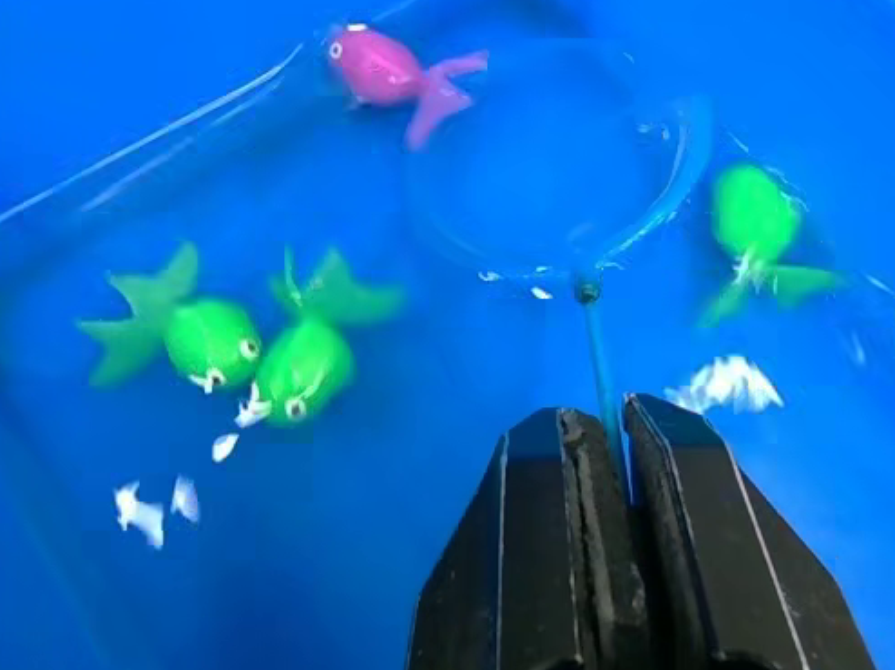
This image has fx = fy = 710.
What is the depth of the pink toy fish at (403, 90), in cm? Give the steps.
True span: about 3.1 cm
Edges: (340, 77), (468, 105)
Apparent span = sqrt((468 - 340)^2 + (105 - 77)^2) = 131 px
Distance = focal length * true span / apparent span = 710 * 3.1 / 131 = 16.8 cm
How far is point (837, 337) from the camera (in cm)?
14.8
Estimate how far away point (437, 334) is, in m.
0.148
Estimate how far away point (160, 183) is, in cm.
16.7
